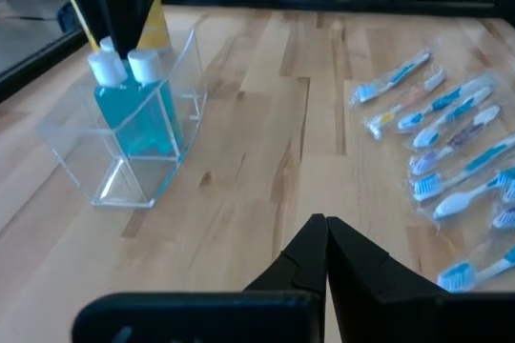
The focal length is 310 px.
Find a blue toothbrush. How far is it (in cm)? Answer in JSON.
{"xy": [459, 279], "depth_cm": 19.9}
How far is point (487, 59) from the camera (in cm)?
46.8
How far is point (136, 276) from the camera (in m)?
0.212
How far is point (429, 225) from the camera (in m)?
0.246
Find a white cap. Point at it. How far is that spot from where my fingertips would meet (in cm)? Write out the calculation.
Where the fingertips would meet: pixel (325, 228), depth ≈ 11.0 cm
White cap: pixel (105, 62), depth ≈ 23.5 cm
Forward = object depth - fingertip depth = 23.5 - 11.0 = 12.5 cm
Right of the fingertips ≈ -15.7 cm
Down from the fingertips ≈ -10.5 cm
Total distance = √(forward² + right² + down²) = √(12.5² + (-15.7)² + (-10.5)²) = 22.6 cm
